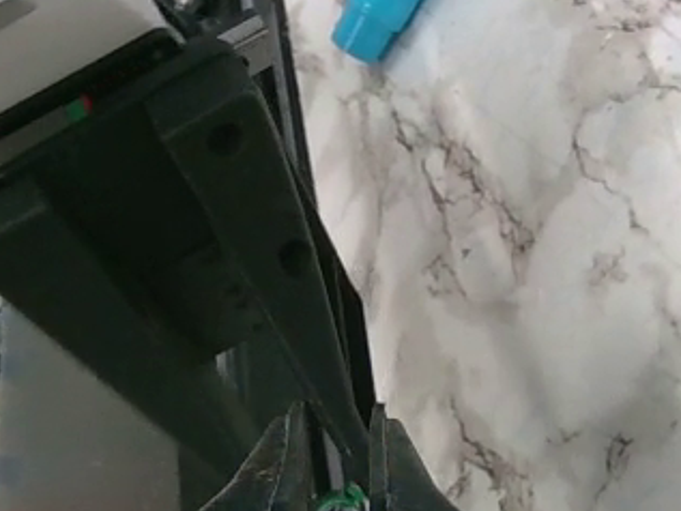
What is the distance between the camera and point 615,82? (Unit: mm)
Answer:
about 295 mm
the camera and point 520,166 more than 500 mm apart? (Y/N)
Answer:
N
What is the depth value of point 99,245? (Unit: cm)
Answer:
about 19 cm
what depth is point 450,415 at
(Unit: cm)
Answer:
about 32 cm
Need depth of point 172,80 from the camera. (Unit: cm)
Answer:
about 17 cm
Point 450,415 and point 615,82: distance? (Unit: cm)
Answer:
about 14 cm
